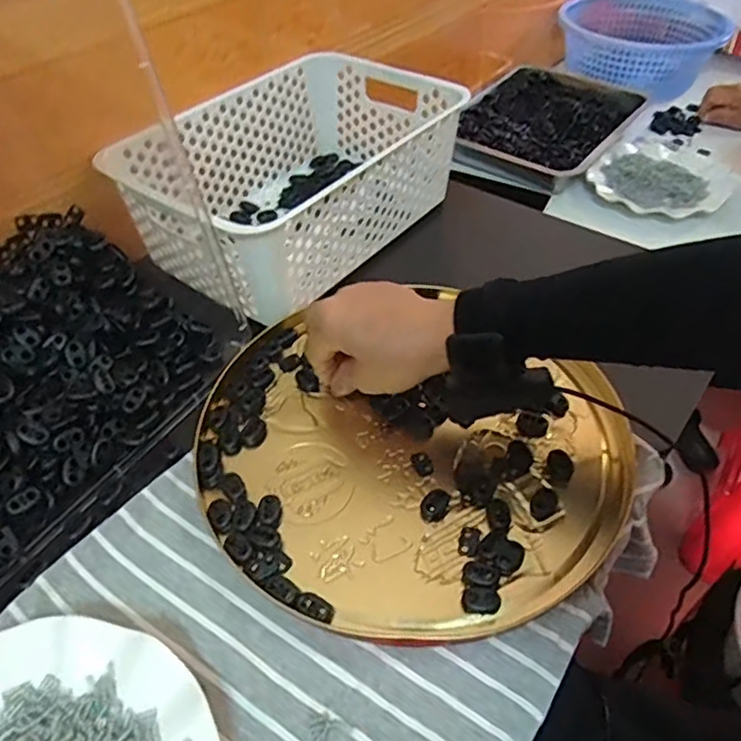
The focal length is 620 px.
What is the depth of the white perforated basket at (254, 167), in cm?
58.6
